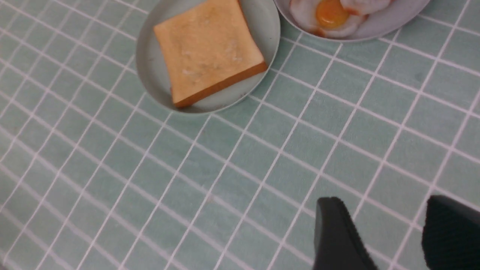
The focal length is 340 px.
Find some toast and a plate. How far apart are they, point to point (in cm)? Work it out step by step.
Toast: pixel (212, 54), depth ≈ 40.6 cm
Plate: pixel (260, 12), depth ≈ 42.0 cm
Offset in the image plane ≈ 8.0 cm
Depth offset = 42.0 - 40.6 = 1.4 cm
Distance = √(offset in the image plane² + depth offset²) = √(8.0² + 1.4²) = 8.1 cm
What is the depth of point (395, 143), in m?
0.344
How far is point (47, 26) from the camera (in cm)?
51.8
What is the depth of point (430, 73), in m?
0.353
